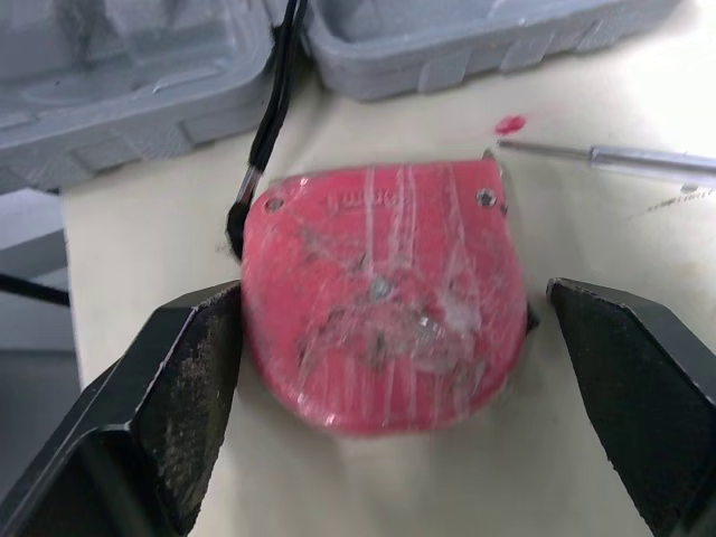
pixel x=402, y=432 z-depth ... 3.1 in
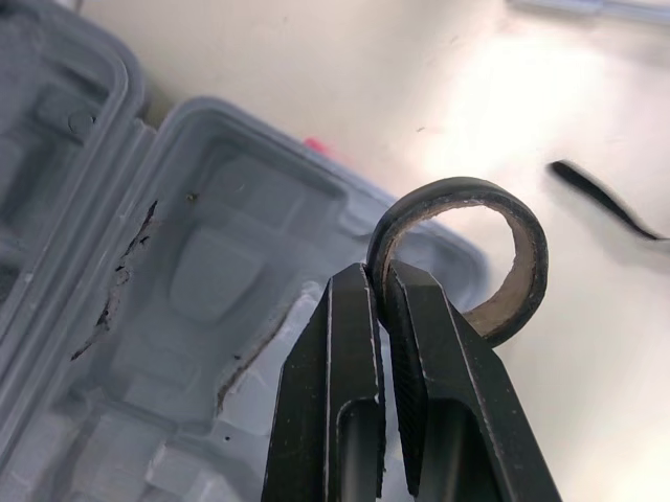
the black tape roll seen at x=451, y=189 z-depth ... 3.3 in
